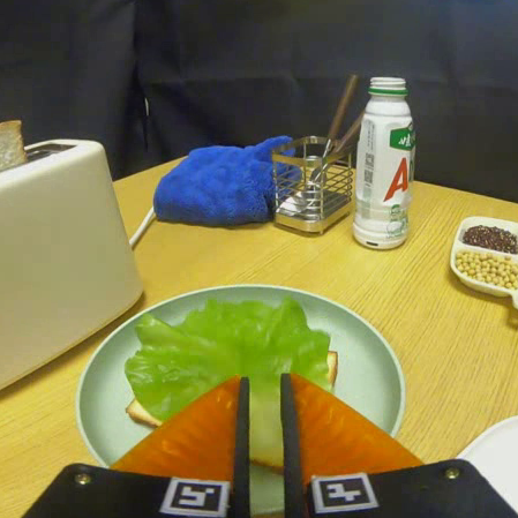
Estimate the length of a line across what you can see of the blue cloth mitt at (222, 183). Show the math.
Actual size ~ 15.4 cm
Opposite edges: (155, 191), (272, 178)
Size in pixels = sqrt((272 - 155)**2 + (191 - 178)**2) = 118 px
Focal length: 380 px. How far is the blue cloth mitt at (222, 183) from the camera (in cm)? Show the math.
Depth = focal length * actual size / size in pixels = 380 * 15.4 / 118 = 49.6 cm
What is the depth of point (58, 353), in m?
0.255
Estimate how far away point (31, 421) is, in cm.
19.3
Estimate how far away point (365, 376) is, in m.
0.220
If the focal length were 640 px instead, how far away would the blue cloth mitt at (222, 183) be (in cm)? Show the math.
Depth = focal length * actual size / size in pixels = 640 * 15.4 / 118 = 83.5 cm
